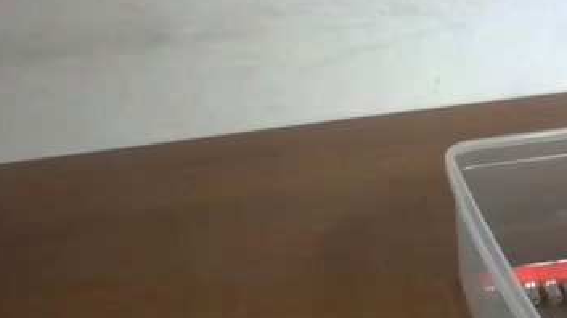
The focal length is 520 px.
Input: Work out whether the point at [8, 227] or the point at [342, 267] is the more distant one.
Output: point at [8, 227]
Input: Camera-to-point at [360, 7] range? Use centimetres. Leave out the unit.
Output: 57.3
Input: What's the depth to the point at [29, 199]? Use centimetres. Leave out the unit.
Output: 56.3
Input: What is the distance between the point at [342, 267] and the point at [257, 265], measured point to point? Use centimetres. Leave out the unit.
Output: 6.6
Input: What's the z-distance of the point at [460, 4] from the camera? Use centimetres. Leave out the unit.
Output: 56.8
